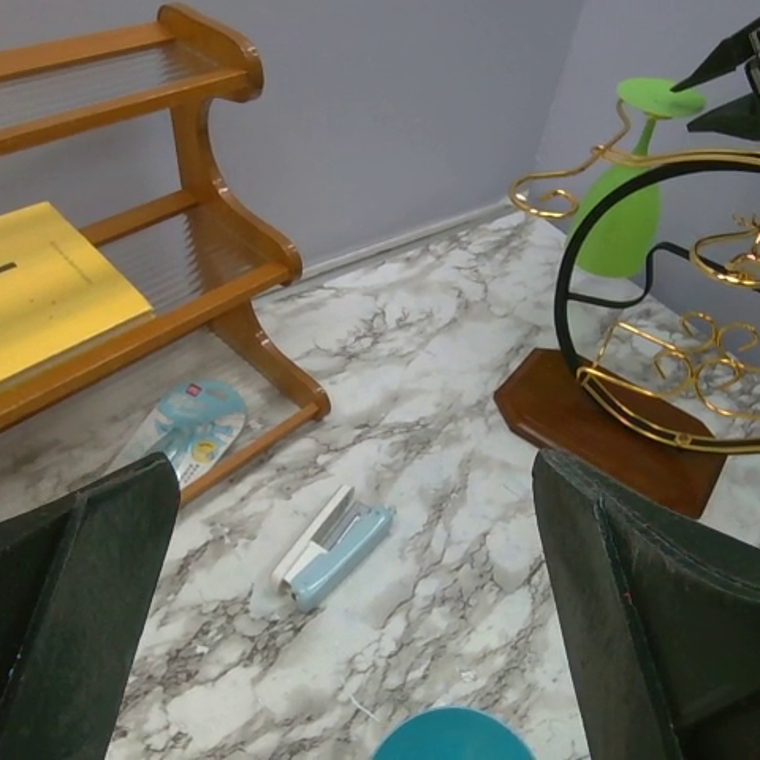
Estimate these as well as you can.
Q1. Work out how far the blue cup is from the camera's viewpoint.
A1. roughly 284 millimeters

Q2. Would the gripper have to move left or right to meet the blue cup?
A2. right

